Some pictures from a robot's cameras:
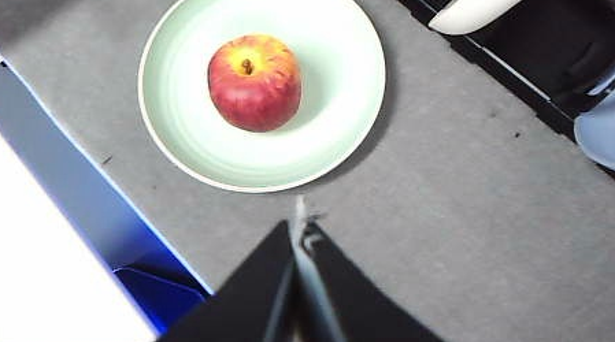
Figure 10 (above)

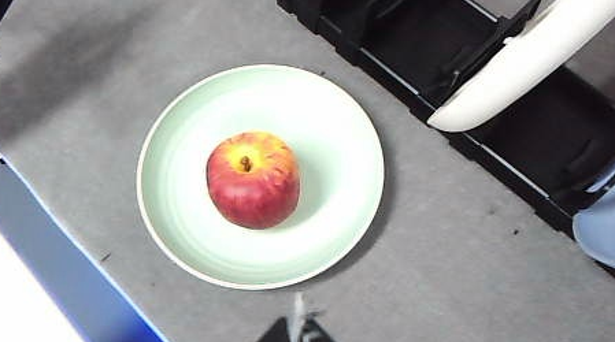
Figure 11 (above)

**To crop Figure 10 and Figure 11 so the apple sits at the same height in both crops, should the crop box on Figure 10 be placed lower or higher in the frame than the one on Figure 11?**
higher

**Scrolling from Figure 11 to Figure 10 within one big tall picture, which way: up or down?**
down

